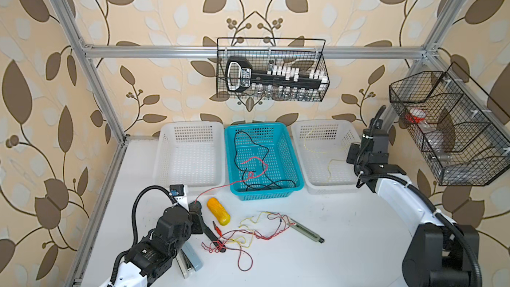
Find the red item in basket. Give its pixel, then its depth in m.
(409, 117), 0.831 m
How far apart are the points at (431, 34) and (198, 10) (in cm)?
76.6
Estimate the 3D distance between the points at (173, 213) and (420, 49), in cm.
98.4
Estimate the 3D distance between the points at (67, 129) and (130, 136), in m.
0.366
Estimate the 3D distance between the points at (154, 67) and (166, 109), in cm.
19.3
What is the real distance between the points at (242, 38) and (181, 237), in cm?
67.9
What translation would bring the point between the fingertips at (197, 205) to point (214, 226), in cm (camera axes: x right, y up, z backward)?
4.3, -9.3, -13.5
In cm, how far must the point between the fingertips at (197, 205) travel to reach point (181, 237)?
19.5
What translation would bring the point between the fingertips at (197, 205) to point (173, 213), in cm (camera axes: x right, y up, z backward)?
-2.8, 1.4, 20.5
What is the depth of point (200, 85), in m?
1.026
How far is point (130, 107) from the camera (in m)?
1.137
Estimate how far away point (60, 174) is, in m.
0.860
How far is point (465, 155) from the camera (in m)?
0.749
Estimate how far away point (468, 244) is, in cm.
44.7
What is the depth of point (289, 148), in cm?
105.7
